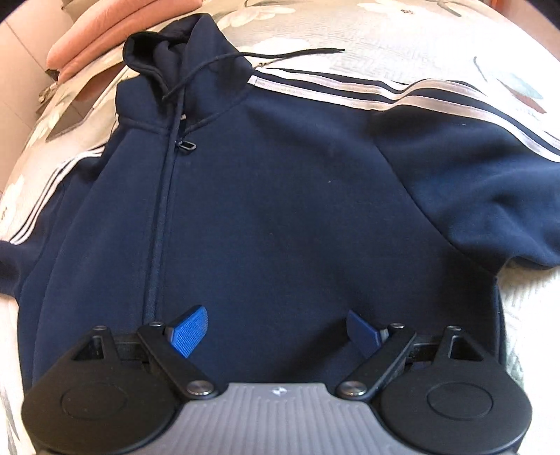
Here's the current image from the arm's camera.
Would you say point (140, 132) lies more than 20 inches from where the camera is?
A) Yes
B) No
B) No
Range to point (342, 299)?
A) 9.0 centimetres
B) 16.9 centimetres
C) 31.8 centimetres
B) 16.9 centimetres
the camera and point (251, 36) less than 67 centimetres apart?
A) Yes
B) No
A) Yes
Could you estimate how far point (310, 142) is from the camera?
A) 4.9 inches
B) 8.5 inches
B) 8.5 inches
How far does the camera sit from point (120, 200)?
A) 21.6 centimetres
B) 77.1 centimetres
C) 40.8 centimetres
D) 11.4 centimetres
A) 21.6 centimetres
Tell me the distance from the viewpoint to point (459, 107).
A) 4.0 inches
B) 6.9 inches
B) 6.9 inches
